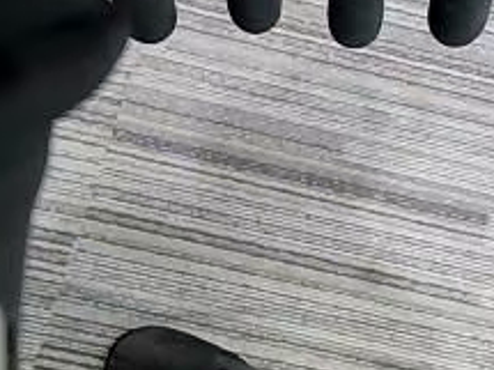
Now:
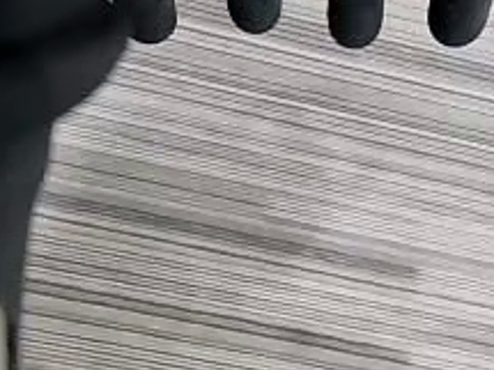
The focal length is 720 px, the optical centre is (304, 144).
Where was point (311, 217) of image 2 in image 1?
[385, 163]
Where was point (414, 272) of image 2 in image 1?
[486, 218]
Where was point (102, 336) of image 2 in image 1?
[186, 269]
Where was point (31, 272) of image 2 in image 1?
[118, 208]
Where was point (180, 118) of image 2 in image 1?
[257, 65]
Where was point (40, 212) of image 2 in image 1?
[125, 153]
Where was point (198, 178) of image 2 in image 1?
[277, 122]
